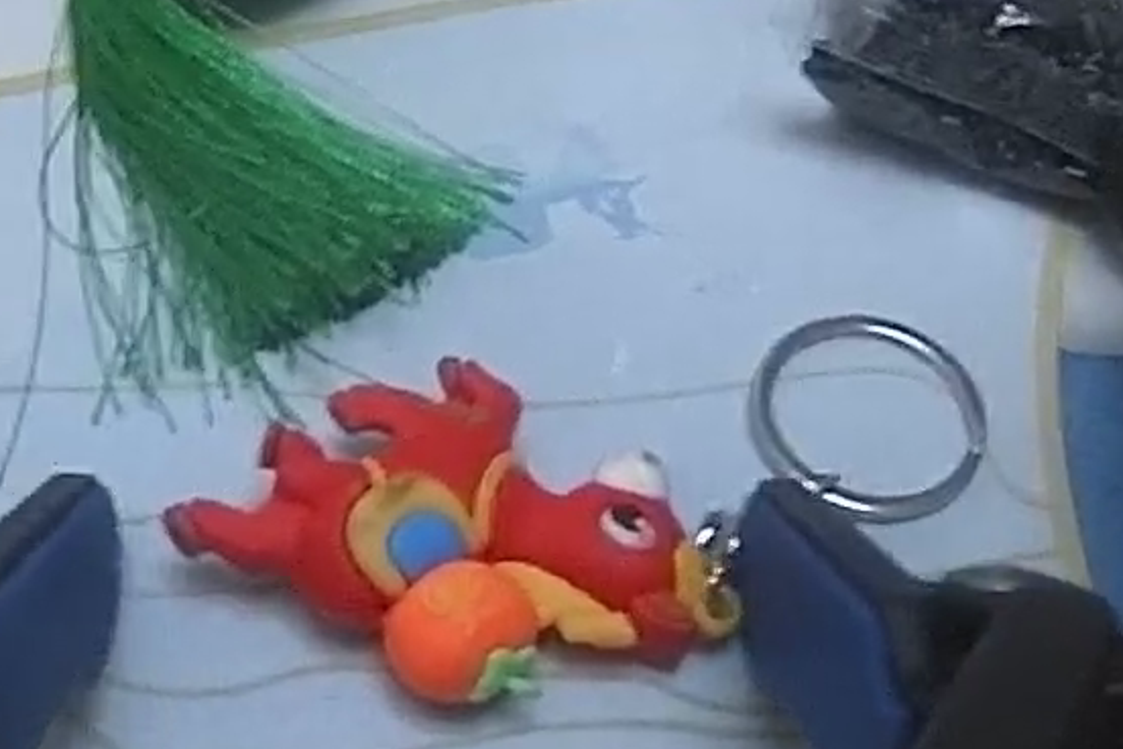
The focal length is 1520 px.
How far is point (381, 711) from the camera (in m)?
0.152
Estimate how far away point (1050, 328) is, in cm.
18.8
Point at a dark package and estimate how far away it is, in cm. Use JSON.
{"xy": [983, 31], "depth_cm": 20.1}
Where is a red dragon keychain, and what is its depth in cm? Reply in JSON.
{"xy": [430, 546], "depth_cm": 15.2}
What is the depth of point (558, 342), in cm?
18.6
